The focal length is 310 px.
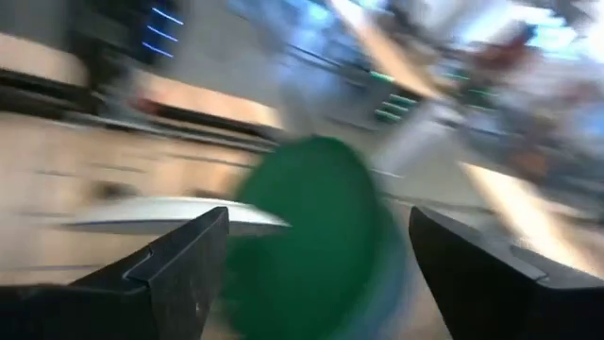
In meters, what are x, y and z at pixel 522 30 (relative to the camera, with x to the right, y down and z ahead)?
(2.306, -1.419, 3.169)

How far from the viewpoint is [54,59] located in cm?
53.2

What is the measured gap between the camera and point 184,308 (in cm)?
7.4

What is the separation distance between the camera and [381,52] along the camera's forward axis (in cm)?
273.0

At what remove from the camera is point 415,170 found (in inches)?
127.07

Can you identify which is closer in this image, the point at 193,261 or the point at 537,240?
the point at 193,261

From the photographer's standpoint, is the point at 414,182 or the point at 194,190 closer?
the point at 194,190

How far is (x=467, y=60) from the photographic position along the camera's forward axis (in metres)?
3.41

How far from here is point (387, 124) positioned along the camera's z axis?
335.9 cm

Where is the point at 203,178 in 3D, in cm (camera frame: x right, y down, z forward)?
(-17.5, 1.9, 55.4)

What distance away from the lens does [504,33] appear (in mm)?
3241

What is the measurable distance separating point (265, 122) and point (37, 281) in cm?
53.5

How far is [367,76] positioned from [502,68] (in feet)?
4.74

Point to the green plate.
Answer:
(311, 222)

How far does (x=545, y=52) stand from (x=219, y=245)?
13.633 feet

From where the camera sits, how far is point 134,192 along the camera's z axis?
462mm

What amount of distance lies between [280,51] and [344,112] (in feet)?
3.24
